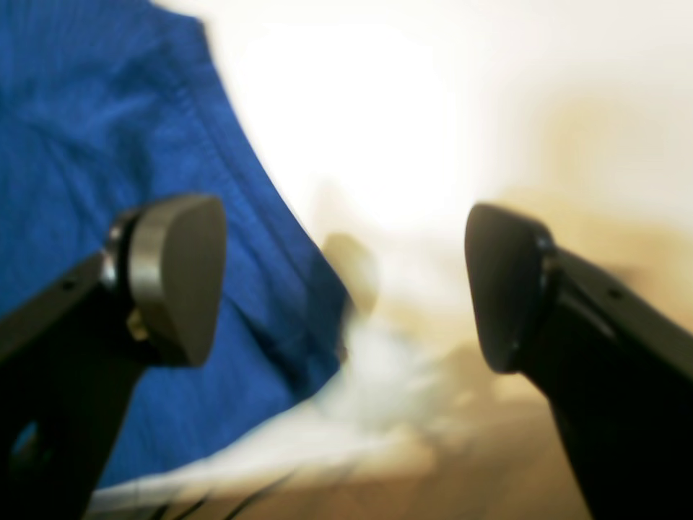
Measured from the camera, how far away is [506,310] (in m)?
0.079

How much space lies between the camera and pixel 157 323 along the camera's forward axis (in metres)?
0.074

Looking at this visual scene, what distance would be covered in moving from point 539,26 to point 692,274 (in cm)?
11.1

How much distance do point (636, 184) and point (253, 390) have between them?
0.194 metres

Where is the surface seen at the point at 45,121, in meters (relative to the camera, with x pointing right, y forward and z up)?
(-0.162, 0.210, 0.075)

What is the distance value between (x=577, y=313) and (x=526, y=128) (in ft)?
0.385

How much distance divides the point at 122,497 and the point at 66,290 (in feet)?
0.793

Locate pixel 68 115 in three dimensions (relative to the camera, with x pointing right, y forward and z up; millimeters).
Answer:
(-146, 205, 76)

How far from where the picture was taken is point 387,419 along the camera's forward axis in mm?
192

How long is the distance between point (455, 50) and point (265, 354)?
0.163 metres

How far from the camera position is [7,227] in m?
0.231

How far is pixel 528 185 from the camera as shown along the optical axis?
0.161 metres

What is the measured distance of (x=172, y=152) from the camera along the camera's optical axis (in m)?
0.192

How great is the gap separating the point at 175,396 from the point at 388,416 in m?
0.118

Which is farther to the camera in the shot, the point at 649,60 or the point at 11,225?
the point at 11,225

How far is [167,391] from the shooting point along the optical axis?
219mm

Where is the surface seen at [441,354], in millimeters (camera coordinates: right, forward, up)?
(43, 181, -43)

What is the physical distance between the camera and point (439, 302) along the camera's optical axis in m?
0.177

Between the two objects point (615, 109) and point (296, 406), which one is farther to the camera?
point (296, 406)

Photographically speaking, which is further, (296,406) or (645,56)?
(296,406)

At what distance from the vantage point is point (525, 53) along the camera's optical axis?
0.153m
